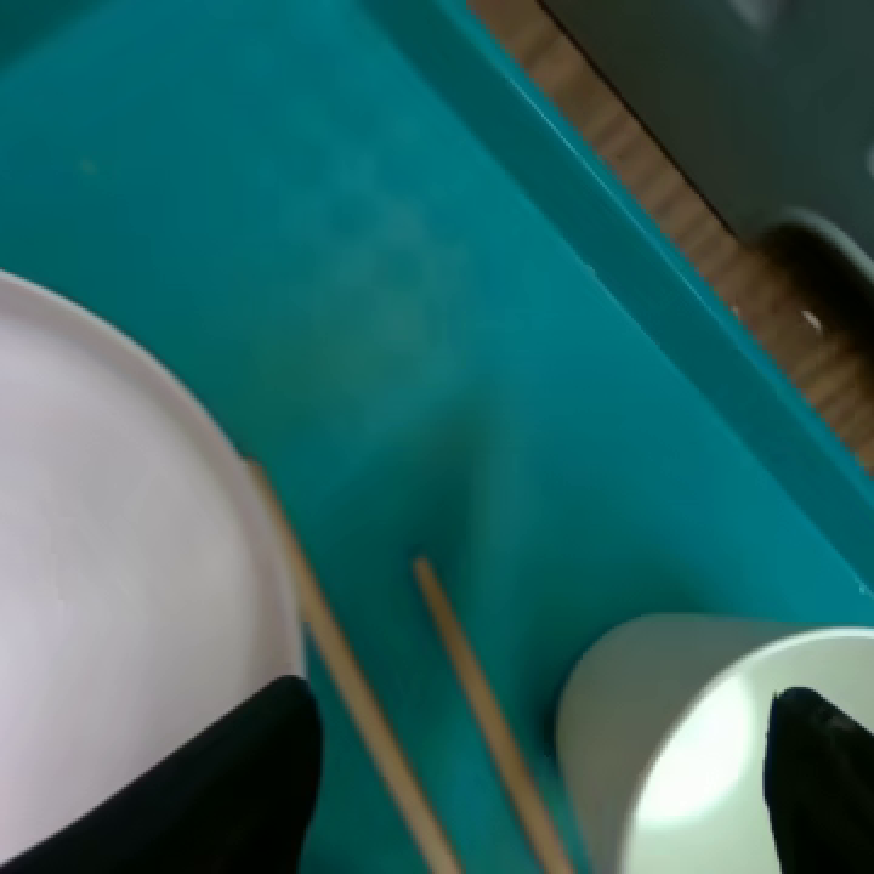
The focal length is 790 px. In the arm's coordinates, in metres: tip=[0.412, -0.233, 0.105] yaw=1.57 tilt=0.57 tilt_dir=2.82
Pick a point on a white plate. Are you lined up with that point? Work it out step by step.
White plate: at (35, 603)
Going straight down, the gripper lands at: (458, 604)
Offset right in the image: about -0.095 m
Offset up in the image: about 0.002 m
Image right, in the arm's axes = (cos(yaw), sin(yaw)) = (cos(1.57), sin(1.57)) = (0.001, 1.000)
Image up, in the arm's axes = (-sin(yaw), cos(yaw)) = (-1.000, 0.001)
Move = offset right * image right + offset up * image up = -0.095 * (0.001, 1.000) + 0.002 * (-1.000, 0.001) = (-0.002, -0.095) m
New position = tip + move = (0.412, -0.233) + (-0.002, -0.095) = (0.410, -0.328) m
Distance to move = sqrt((-0.002)^2 + (-0.095)^2) = 0.095 m
Lined up (within 0.02 m)? 0.095 >= 0.02, so no
